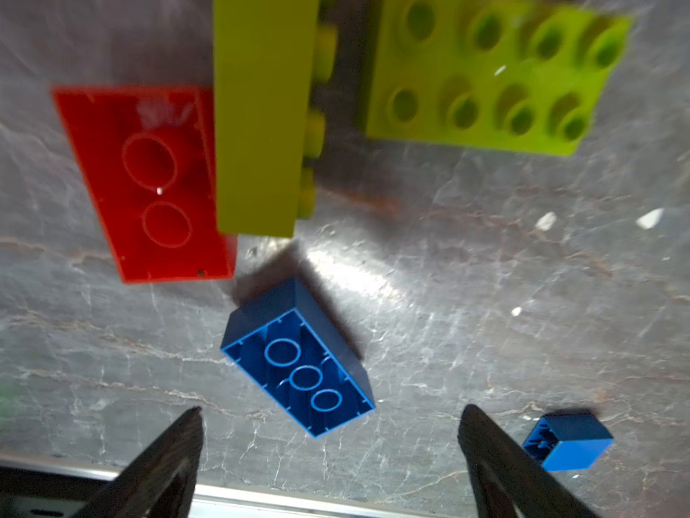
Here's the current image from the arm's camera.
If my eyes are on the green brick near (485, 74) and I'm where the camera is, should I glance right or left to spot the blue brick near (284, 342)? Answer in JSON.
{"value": "left"}
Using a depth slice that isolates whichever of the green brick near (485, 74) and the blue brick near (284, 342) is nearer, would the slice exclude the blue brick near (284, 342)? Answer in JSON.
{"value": "yes"}
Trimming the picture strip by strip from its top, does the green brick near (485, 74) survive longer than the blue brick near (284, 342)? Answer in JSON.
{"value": "no"}
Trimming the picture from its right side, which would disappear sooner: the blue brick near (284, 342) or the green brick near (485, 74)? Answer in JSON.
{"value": "the green brick"}
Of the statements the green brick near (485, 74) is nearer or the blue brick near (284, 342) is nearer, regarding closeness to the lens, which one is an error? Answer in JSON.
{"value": "the blue brick is nearer"}
